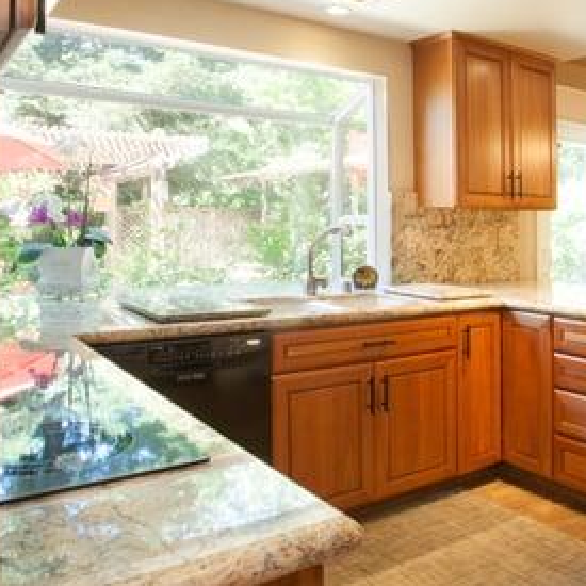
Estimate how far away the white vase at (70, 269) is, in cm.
254.1
